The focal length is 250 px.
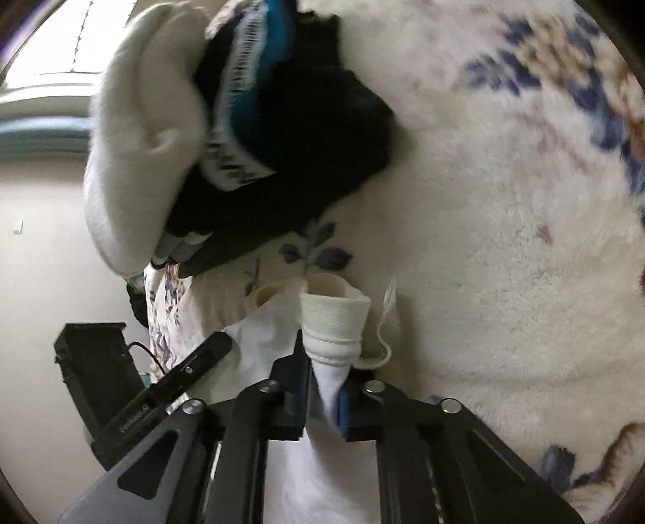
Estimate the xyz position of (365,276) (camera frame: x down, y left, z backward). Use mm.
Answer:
(2, -18, -108)

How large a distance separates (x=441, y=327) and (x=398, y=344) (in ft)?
0.067

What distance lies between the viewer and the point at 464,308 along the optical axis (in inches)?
2.96

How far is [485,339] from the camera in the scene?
0.069 metres

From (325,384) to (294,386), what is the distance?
0.040ft

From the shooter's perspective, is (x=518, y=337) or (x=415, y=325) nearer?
(x=518, y=337)

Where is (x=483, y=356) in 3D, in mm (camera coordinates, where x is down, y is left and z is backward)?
(29, -55, -68)

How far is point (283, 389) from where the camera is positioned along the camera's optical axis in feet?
0.261

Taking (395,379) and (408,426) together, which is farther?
(395,379)

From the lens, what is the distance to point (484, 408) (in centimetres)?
6.5

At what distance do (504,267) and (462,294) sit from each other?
18 mm

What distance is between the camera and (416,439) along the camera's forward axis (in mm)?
53

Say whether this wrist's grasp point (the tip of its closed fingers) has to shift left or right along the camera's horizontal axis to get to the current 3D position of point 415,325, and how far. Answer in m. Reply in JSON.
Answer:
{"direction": "right", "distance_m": 0.034}

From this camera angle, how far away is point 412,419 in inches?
2.43

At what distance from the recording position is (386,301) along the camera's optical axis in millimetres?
98

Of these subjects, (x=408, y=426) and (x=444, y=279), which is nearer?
(x=408, y=426)

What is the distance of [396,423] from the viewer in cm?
6.1

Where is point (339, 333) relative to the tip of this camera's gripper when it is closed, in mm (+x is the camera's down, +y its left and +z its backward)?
(-15, -4, 44)

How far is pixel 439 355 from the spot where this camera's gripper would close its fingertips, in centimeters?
6.5

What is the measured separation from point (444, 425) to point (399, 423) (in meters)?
0.015

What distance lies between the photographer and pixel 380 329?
0.101 metres

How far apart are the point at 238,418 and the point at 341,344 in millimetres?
44

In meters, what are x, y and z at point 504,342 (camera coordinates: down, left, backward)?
(0.023, -0.060, -0.064)

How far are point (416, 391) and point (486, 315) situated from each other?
42 mm
